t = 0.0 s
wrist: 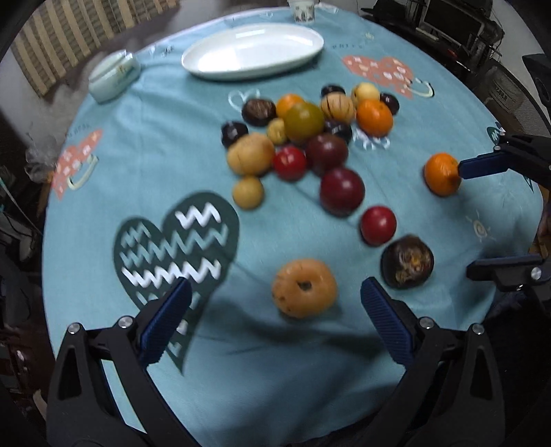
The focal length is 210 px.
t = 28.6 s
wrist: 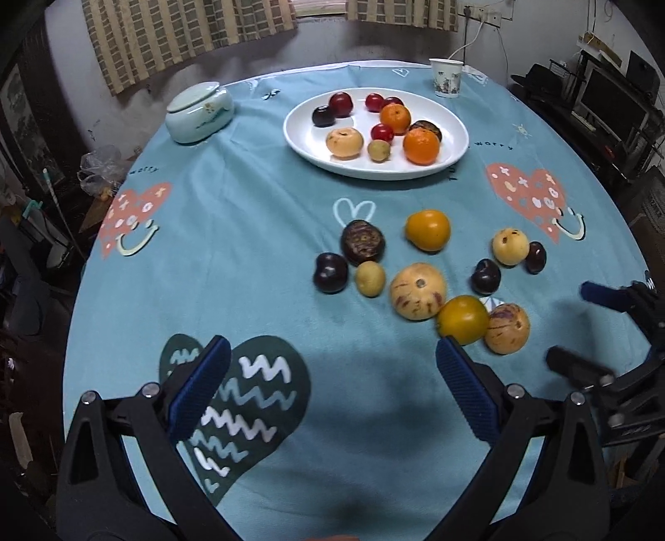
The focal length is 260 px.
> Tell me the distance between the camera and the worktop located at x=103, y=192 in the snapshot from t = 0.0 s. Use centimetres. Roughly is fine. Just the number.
20
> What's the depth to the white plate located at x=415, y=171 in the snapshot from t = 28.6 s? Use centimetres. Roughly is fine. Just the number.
24
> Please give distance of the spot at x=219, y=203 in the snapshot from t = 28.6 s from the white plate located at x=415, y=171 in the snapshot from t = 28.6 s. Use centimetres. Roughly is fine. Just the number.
23
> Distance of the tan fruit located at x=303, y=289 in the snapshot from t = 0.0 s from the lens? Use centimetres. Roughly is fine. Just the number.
13
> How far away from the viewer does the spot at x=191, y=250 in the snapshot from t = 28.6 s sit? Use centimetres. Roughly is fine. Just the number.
25
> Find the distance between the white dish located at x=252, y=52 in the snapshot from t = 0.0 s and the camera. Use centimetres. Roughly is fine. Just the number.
30
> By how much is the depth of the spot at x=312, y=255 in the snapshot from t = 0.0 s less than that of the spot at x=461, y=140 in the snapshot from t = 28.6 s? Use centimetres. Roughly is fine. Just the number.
12
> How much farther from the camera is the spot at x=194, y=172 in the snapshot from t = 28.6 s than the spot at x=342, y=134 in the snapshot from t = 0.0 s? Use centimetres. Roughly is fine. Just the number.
13
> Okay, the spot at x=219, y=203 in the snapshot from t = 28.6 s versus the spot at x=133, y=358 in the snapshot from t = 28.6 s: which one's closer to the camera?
spot at x=133, y=358 in the snapshot from t = 28.6 s
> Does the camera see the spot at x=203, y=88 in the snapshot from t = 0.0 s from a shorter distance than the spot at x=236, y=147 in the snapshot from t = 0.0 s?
Nope
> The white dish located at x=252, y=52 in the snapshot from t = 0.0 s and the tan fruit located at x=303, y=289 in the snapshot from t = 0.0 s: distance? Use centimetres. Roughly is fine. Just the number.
40
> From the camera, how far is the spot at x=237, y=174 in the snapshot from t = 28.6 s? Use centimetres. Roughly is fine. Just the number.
30
